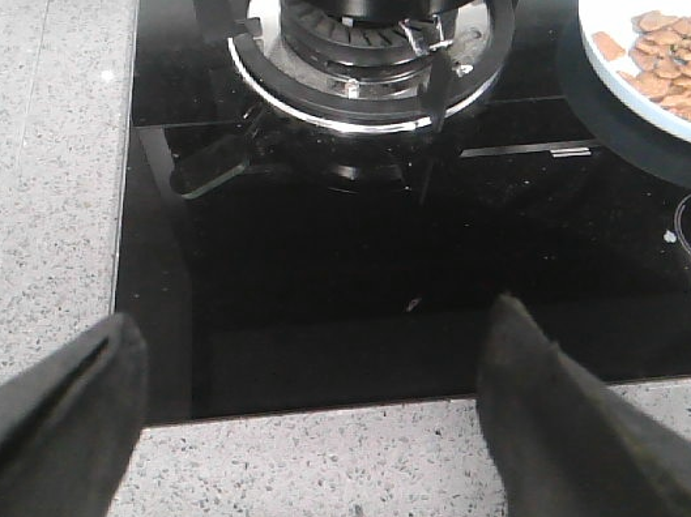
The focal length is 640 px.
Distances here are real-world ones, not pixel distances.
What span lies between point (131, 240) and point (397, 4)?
0.180m

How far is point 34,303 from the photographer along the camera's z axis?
317 millimetres

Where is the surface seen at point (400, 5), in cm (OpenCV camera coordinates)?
(2.6, -12.1, 30.3)

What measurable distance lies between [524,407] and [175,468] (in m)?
0.220

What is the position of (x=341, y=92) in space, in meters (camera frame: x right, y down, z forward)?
(-0.002, -0.097, 0.368)

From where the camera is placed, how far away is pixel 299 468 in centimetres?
28.5

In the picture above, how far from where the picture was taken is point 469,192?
1.151ft

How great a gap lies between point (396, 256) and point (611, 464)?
0.254 metres

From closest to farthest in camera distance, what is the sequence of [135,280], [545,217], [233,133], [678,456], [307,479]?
[678,456] → [307,479] → [135,280] → [545,217] → [233,133]

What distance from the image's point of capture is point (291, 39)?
1.239 feet

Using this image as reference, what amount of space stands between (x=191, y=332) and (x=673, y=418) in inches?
8.86

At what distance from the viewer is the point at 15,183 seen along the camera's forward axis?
350 mm

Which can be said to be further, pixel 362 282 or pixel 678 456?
pixel 362 282

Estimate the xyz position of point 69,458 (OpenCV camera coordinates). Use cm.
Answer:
(-3.6, 2.6, 8.5)

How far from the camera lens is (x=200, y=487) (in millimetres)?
280

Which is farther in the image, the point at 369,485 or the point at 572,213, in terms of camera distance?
the point at 572,213

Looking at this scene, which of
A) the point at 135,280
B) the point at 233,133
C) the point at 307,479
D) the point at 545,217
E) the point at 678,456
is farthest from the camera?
the point at 233,133

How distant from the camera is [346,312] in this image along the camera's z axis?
1.038 ft

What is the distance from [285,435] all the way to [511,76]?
251 millimetres

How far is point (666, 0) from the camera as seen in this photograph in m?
0.421

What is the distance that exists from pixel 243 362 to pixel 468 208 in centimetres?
14.4

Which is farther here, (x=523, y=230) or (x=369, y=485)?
(x=523, y=230)

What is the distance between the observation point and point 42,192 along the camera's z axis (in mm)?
348
